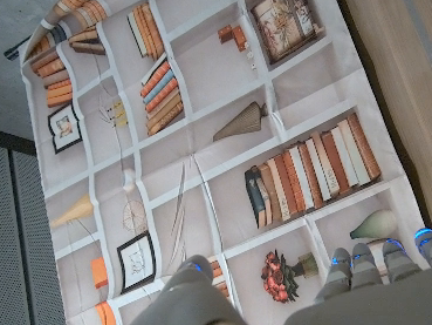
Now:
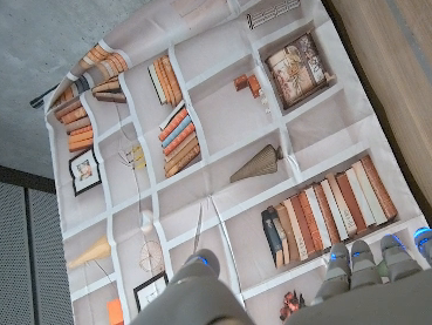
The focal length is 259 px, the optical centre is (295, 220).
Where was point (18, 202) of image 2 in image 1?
[2, 164]
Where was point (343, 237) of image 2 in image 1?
[326, 197]
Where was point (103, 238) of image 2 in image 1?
[85, 197]
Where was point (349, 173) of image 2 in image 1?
[334, 132]
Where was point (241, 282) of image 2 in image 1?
[224, 241]
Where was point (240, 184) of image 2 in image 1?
[223, 143]
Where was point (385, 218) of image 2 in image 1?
[369, 179]
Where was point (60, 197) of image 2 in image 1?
[40, 155]
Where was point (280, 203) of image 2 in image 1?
[264, 163]
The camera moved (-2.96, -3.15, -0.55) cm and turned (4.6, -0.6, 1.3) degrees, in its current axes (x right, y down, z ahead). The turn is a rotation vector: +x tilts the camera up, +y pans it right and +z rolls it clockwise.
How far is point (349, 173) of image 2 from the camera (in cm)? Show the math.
Match in image 1: (334, 132)
Lens distortion: small, but non-square pixels can throw off triangulation
Depth by eye ≈ 52.4 cm
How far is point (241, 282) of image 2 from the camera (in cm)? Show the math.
Match in image 1: (224, 241)
Lens distortion: small, but non-square pixels can throw off triangulation
Depth by eye ≈ 54.6 cm
